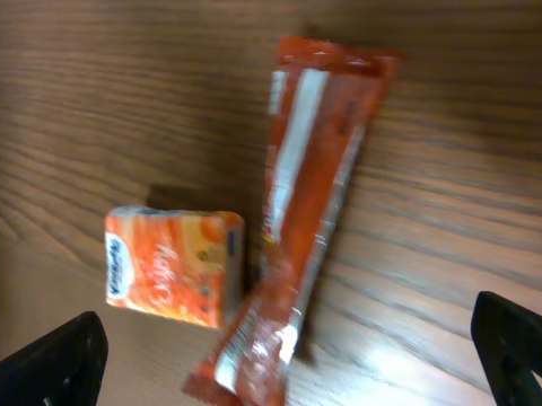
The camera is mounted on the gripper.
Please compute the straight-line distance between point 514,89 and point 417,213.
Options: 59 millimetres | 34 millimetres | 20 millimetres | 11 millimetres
59 millimetres
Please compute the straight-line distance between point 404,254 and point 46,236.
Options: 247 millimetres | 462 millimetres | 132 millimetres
247 millimetres
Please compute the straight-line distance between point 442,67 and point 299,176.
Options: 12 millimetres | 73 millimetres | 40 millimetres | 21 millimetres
73 millimetres
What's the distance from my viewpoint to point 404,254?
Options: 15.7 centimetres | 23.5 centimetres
15.7 centimetres
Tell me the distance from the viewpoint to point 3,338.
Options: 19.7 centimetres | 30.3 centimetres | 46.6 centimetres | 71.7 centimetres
30.3 centimetres
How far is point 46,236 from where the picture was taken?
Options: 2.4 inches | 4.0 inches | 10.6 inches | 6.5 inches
10.6 inches
